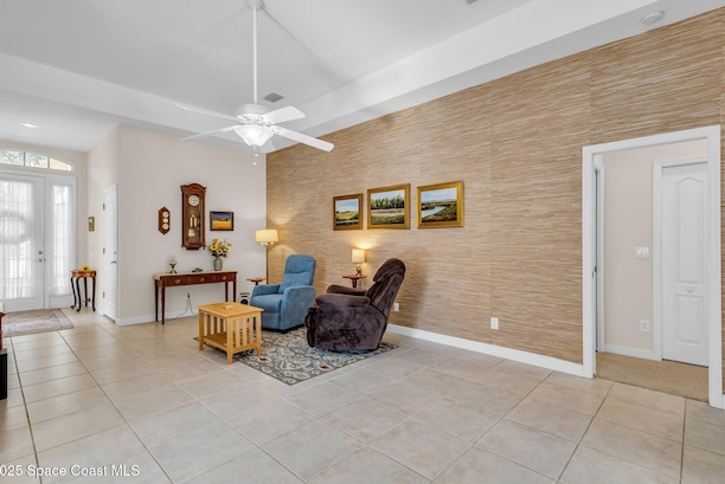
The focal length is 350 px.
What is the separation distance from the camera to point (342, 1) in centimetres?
325

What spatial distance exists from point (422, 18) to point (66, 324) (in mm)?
6537

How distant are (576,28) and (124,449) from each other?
183 inches

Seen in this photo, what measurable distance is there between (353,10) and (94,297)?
6.84m

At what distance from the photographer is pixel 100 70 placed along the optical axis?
4.44 metres

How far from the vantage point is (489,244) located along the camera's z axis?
409 cm

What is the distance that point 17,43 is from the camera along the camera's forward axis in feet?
12.5

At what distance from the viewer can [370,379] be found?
3.35 meters

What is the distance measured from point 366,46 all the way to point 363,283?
10.5ft

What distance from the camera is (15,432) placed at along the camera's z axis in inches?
93.2

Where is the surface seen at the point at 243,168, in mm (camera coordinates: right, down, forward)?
(-2360, -1457, 6991)

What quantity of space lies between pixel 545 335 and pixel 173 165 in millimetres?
6024

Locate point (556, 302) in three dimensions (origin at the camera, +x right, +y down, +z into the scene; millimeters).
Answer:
(1953, 609, 3605)

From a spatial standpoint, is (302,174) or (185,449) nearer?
(185,449)

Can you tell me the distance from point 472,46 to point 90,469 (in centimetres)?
465

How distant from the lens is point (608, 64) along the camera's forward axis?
3312mm

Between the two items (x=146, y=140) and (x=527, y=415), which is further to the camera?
(x=146, y=140)

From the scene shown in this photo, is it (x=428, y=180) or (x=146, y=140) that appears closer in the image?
(x=428, y=180)

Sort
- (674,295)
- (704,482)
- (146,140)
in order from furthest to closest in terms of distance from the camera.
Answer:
1. (146,140)
2. (674,295)
3. (704,482)

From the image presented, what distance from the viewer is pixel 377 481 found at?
6.30ft

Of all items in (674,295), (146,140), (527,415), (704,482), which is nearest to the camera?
(704,482)

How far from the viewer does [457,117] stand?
436 cm

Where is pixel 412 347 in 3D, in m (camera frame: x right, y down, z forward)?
(0.62, 1.30, 4.38)
